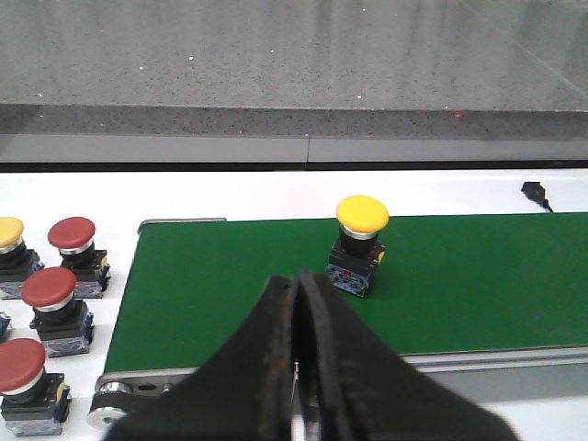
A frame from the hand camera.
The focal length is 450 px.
The yellow button @ x=359, y=243 is at a depth of 32 centimeters.
Judging by eye, the point at x=567, y=220 is 44 centimeters from the camera.
In this photo, of the point at x=491, y=256 and the point at x=82, y=153, the more distant one is the point at x=82, y=153.
The scene depth at the point at x=255, y=130 is 57 centimeters.
The Euclidean distance from the point at x=378, y=328 to the yellow button @ x=359, y=243 measures 7 centimeters.
